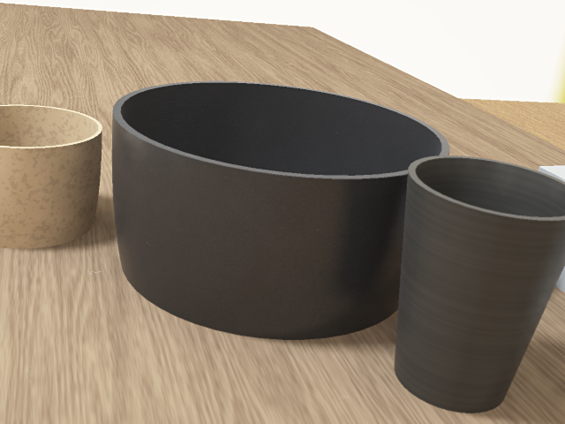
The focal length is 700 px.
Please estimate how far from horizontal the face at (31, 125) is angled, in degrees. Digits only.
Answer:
89
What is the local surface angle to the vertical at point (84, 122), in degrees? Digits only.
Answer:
1
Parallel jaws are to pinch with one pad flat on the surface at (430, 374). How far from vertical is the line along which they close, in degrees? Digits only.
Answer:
83
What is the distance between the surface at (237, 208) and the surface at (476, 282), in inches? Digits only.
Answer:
4
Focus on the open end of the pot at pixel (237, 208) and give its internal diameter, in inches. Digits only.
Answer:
7
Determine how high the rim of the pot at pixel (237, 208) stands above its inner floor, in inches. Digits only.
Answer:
3
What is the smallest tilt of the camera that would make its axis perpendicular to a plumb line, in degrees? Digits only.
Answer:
22
